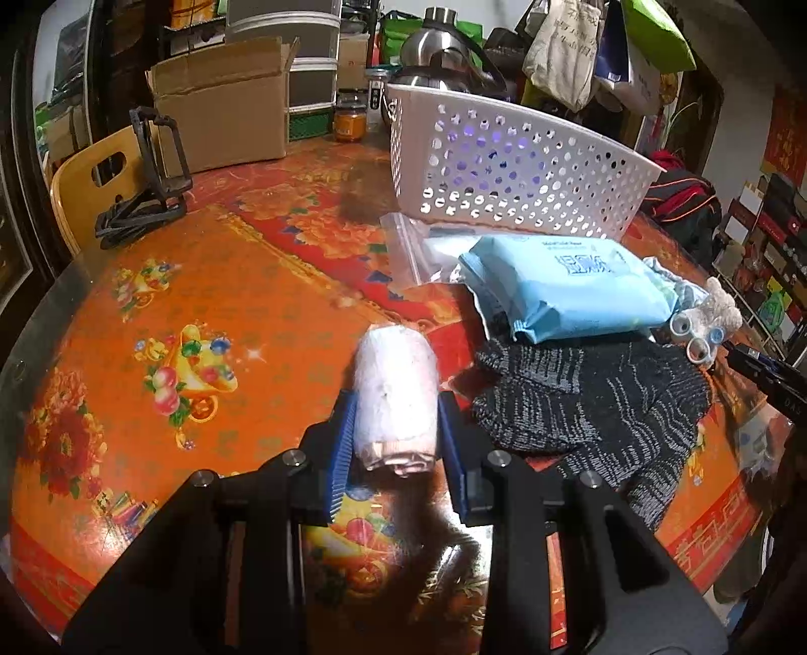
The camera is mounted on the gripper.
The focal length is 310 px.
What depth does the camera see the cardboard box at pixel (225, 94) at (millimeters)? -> Close to 302 millimeters.
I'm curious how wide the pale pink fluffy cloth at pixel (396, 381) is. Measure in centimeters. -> The pale pink fluffy cloth at pixel (396, 381): about 2.9 centimeters.
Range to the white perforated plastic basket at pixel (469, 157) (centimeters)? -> The camera is 22.0 centimeters from the white perforated plastic basket at pixel (469, 157).
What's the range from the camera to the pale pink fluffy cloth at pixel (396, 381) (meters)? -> Roughly 0.111 meters.
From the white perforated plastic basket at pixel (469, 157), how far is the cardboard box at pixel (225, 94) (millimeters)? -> Best guess: 361 millimeters.
